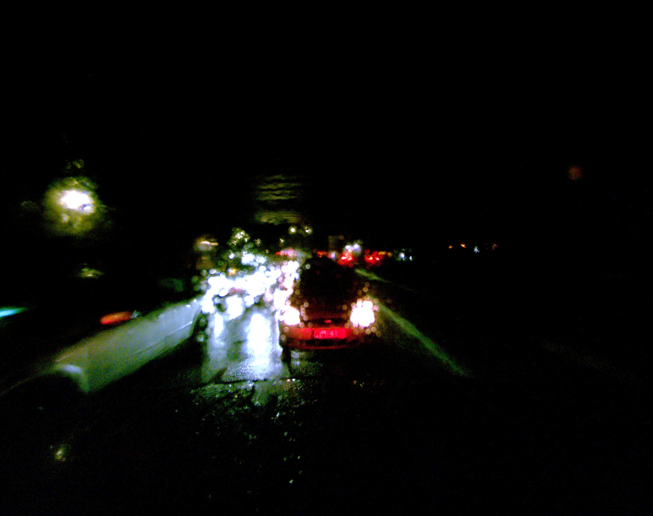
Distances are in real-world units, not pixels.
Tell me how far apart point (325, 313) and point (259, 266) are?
269 inches

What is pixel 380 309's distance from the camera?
22.2 ft

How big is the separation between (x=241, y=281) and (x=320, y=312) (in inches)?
214

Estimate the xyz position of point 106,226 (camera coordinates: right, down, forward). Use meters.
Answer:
(-12.08, -1.84, 12.50)

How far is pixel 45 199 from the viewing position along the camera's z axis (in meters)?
9.75

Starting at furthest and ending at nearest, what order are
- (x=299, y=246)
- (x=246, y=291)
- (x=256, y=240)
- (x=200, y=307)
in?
1. (x=256, y=240)
2. (x=299, y=246)
3. (x=246, y=291)
4. (x=200, y=307)

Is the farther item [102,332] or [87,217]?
[87,217]

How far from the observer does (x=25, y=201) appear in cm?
909

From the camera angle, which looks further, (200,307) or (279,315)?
(200,307)

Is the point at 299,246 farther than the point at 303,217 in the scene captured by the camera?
Yes

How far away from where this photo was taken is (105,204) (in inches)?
544

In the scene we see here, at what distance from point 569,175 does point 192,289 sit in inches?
237

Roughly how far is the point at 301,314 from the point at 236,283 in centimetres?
532

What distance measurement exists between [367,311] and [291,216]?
15794 millimetres

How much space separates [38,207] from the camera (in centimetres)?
949

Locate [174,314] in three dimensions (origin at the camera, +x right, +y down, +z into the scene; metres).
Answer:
(-2.43, 0.84, 3.62)

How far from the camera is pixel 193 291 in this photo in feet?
14.6

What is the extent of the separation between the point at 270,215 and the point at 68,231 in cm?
1105

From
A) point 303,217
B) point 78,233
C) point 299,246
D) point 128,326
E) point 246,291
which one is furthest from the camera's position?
point 299,246

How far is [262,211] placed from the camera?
16.5 metres

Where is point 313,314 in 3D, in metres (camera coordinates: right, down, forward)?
(-0.23, 0.86, 3.65)

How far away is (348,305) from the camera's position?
4.00m

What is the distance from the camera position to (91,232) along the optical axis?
461 inches
